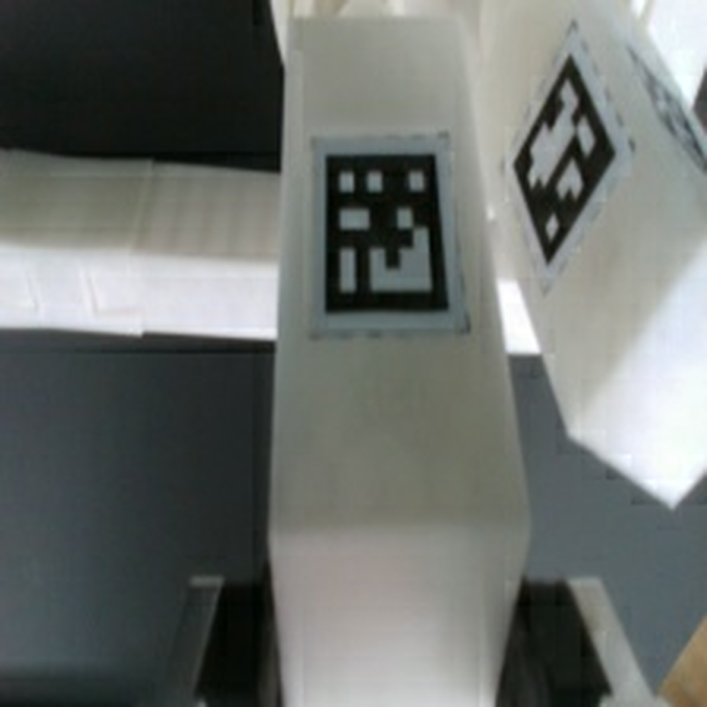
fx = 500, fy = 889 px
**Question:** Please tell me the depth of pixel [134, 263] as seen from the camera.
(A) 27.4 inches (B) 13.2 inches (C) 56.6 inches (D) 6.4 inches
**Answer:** D

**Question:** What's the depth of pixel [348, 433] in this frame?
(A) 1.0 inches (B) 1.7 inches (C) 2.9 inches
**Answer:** C

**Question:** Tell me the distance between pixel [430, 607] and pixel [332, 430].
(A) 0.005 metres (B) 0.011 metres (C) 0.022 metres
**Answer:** C

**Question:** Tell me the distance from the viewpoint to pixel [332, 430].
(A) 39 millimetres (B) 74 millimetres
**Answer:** B

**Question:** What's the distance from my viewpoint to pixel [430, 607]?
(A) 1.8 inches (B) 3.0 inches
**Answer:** B

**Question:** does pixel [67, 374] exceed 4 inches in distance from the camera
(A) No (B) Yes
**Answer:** B

